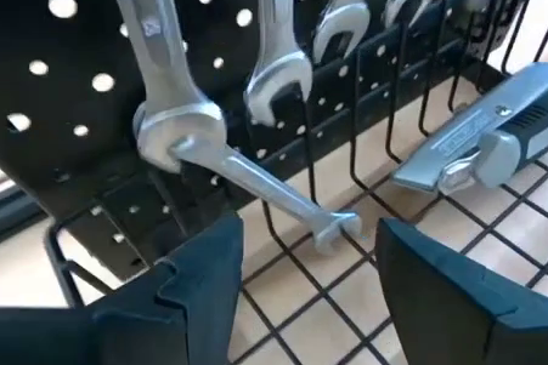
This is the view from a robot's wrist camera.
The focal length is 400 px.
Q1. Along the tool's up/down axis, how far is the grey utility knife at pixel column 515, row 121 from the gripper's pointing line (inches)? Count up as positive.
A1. 0.4

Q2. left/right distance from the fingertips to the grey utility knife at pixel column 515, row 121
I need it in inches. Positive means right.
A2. 4.5

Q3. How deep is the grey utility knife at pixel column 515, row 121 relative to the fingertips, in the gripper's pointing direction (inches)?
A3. 4.0

